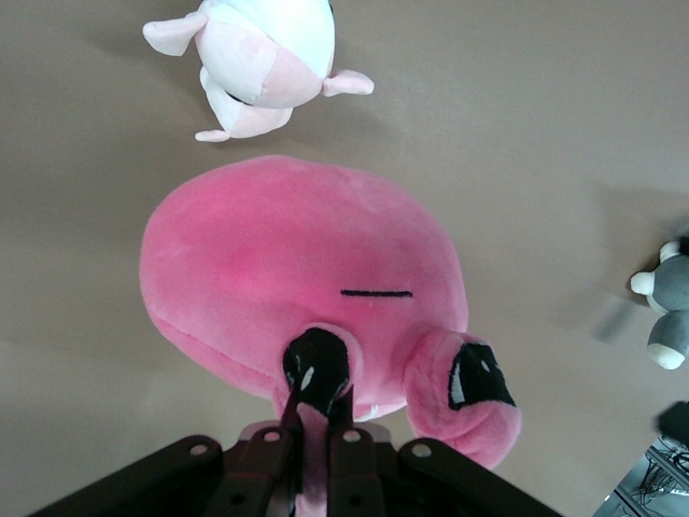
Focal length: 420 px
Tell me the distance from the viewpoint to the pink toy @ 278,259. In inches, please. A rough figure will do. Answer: 7
